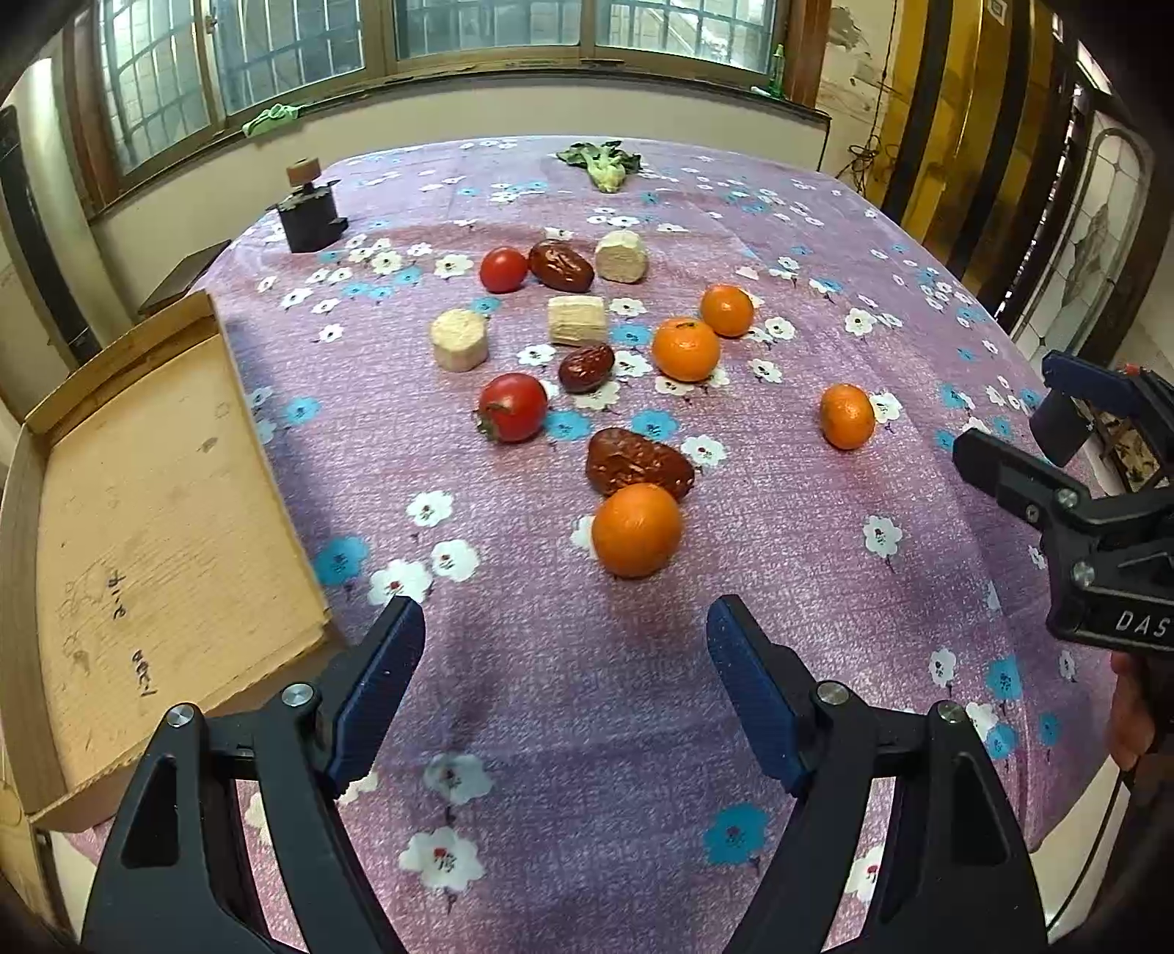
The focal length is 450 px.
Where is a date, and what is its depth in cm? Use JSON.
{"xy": [637, 463], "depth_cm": 16.8}
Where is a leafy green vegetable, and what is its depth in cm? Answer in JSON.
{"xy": [601, 164], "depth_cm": 42.2}
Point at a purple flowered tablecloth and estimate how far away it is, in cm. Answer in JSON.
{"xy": [513, 661], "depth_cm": 14.7}
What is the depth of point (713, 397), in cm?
22.6
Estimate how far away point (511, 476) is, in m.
0.193
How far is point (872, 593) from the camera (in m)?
0.160
